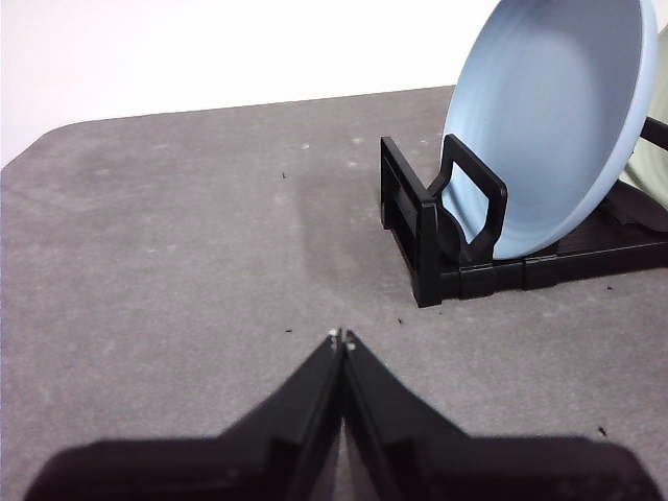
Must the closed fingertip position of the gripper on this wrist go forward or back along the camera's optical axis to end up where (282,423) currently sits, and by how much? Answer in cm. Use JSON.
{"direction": "back", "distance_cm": 5.0}

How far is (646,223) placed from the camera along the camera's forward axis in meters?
0.35

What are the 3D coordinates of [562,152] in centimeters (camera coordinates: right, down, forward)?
(14.0, -6.3, 30.3)

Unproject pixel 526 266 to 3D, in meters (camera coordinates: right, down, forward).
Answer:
(0.122, 0.010, 0.314)

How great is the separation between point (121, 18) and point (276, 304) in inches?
21.42

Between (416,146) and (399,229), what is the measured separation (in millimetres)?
214

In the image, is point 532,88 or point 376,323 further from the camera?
point 532,88

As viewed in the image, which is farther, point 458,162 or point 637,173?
point 637,173

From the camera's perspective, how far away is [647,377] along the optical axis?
0.26 meters

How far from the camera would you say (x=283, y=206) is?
0.45 m

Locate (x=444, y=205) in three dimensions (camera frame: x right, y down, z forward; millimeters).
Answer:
(84, -38, 390)

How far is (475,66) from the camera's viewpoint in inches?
15.33

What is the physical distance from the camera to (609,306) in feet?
1.00

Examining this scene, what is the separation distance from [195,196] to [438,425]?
0.43 m

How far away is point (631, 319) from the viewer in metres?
0.29

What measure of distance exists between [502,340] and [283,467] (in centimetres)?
24.8

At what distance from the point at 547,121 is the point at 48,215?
1.458 ft

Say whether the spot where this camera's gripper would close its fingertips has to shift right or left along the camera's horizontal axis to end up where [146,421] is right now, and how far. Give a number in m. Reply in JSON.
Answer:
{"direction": "left", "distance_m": 0.103}

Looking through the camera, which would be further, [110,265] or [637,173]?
[637,173]

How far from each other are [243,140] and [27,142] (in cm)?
36.5

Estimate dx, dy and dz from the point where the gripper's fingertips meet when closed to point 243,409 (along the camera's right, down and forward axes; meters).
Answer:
(-0.053, 0.058, 0.122)

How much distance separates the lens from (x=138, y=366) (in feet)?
0.94

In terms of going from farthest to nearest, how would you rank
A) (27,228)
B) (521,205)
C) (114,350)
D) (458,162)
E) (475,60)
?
1. (27,228)
2. (475,60)
3. (458,162)
4. (521,205)
5. (114,350)

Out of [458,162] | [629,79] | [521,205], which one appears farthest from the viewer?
[458,162]

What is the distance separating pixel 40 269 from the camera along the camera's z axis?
1.240ft

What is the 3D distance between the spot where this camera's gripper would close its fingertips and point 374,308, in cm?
18.7

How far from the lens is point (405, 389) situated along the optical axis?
0.10 meters
